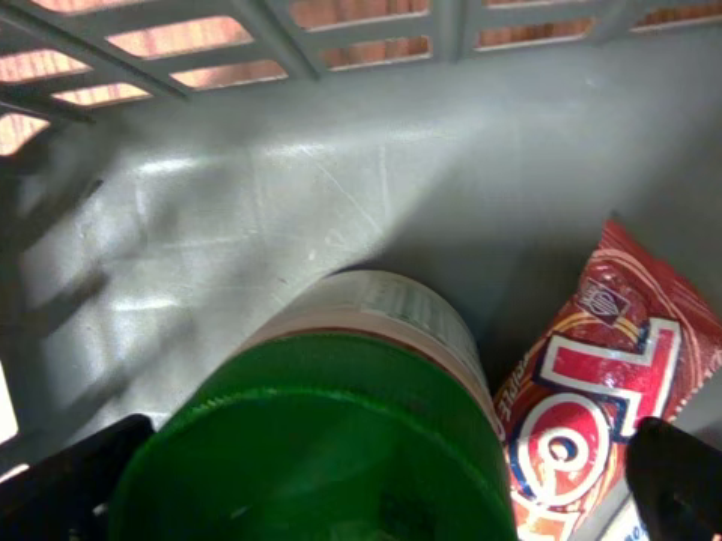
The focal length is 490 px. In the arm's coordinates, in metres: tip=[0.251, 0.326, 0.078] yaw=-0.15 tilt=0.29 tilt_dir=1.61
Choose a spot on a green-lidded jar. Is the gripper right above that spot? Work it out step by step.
Green-lidded jar: at (325, 451)
Going straight down, the gripper lands at: (383, 443)
Error right in the image ≈ -0.007 m
Error up in the image ≈ 0.012 m
Image right, in the arm's axes = (cos(yaw), sin(yaw)) = (cos(-0.15), sin(-0.15)) = (0.989, -0.149)
Image up, in the arm's axes = (-sin(yaw), cos(yaw)) = (0.149, 0.989)
Move = error right · image right + error up · image up = -0.007 · (0.989, -0.149) + 0.012 · (0.149, 0.989) = (-0.005, 0.013) m
New position = tip + move = (0.251, 0.326) + (-0.005, 0.013) = (0.246, 0.339) m
Distance to move = √((-0.005)² + 0.013²) = 0.014 m
Lined up (within 0.02 m)? 0.014 < 0.02, so yes
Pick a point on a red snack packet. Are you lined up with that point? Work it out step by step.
Red snack packet: at (603, 376)
Going straight down, the gripper lands at: (383, 443)
Error right in the image ≈ 0.054 m
Error up in the image ≈ 0.002 m
Image right, in the arm's axes = (cos(yaw), sin(yaw)) = (cos(-0.15), sin(-0.15)) = (0.989, -0.149)
Image up, in the arm's axes = (-sin(yaw), cos(yaw)) = (0.149, 0.989)
Move = error right · image right + error up · image up = 0.054 · (0.989, -0.149) + 0.002 · (0.149, 0.989) = (0.054, -0.006) m
New position = tip + move = (0.251, 0.326) + (0.054, -0.006) = (0.305, 0.320) m
Distance to move = √(0.054² + (-0.006)²) = 0.054 m
Lined up (within 0.02 m)? 0.054 ≥ 0.02, so no
